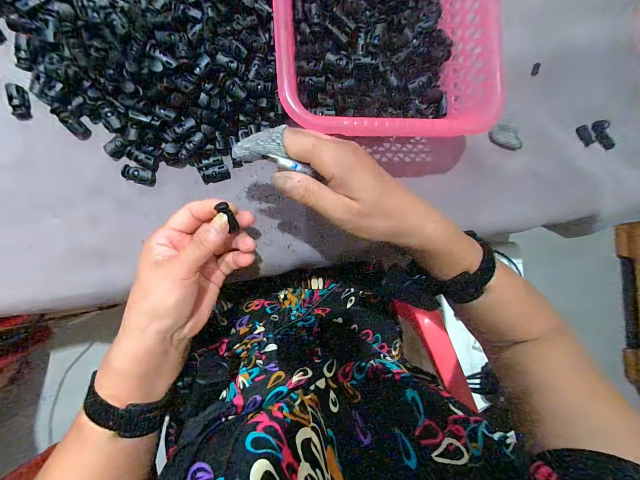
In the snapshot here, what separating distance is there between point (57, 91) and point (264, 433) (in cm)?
34.1

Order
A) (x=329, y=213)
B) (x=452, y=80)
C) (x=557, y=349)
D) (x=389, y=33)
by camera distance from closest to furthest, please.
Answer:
1. (x=329, y=213)
2. (x=557, y=349)
3. (x=389, y=33)
4. (x=452, y=80)

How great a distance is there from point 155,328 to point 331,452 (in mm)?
161

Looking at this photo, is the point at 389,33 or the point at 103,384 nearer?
the point at 103,384

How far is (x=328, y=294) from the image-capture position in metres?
0.430

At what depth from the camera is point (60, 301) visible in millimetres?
271

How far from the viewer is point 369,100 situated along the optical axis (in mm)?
275

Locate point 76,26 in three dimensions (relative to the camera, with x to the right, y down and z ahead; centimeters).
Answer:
(-20.9, -18.3, 24.5)

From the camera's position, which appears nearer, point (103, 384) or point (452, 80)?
point (103, 384)

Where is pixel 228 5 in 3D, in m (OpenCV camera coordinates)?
(-0.090, -0.231, 0.281)

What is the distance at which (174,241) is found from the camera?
0.244 metres

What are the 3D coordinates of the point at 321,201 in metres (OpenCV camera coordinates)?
(0.001, -0.029, 0.214)

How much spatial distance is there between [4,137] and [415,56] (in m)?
0.403

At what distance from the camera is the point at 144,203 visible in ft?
0.933

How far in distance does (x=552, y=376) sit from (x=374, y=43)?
13.84 inches

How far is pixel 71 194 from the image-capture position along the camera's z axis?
271mm

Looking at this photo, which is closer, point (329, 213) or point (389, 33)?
point (329, 213)

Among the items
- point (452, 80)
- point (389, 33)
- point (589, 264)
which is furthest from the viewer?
point (589, 264)

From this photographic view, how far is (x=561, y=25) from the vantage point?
0.374 meters

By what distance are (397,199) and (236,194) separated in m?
0.170

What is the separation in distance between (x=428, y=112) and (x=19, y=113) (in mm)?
398

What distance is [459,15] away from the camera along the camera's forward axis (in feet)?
0.996

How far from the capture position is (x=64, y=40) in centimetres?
24.6
